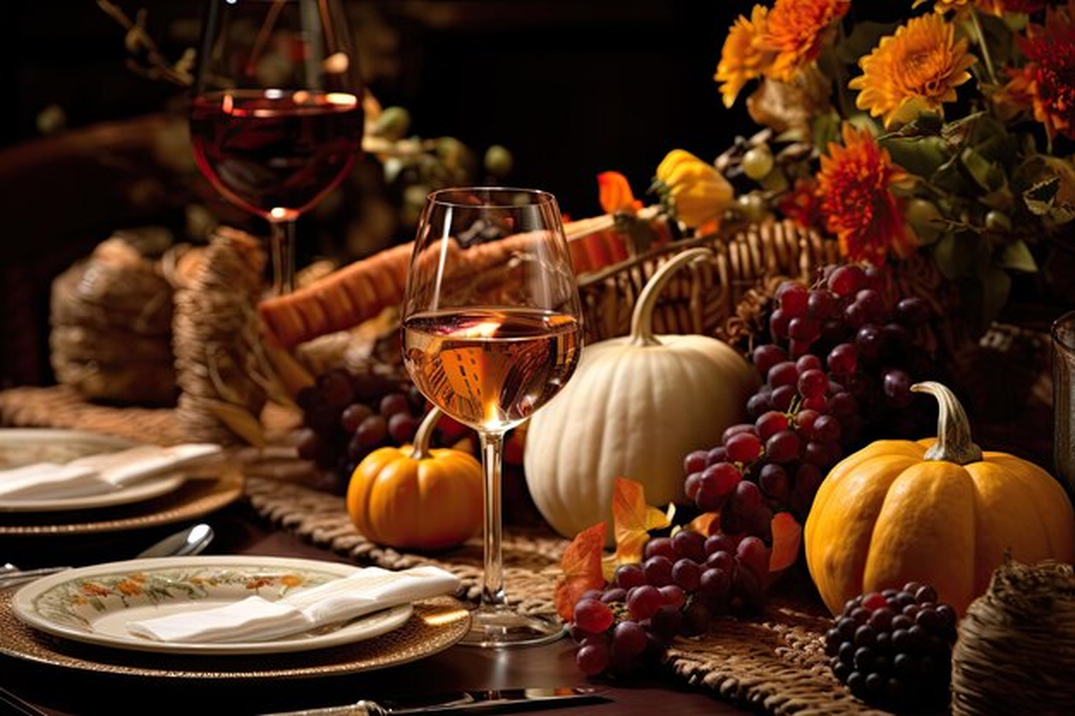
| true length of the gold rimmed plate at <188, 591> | 0.19 m |
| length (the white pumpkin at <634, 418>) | 0.17 m |
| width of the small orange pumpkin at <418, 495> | 0.07 m |
